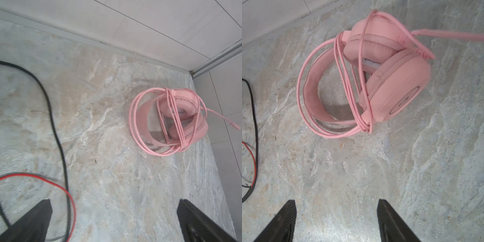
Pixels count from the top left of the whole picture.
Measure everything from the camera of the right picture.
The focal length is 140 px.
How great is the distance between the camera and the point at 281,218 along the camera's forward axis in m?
0.07

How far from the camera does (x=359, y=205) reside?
251mm

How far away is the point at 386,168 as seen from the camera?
254mm

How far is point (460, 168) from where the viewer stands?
239 millimetres

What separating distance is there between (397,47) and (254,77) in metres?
0.39

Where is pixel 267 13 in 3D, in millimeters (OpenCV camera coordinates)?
(-257, -271, 340)

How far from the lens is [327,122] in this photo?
287mm

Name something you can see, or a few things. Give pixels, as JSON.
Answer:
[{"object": "pink headset", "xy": [369, 69]}]

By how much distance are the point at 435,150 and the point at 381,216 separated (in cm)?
19.4

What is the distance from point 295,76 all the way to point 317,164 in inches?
8.26

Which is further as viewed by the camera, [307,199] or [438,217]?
[307,199]

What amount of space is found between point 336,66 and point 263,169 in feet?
0.98

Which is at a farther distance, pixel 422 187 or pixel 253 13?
pixel 253 13

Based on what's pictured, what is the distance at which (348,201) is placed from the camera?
0.26m

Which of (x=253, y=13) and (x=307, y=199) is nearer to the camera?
(x=307, y=199)

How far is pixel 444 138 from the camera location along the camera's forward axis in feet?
0.82

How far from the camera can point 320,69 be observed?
271 millimetres

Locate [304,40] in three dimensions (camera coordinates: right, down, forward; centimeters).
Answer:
(-15.0, -19.1, 33.4)
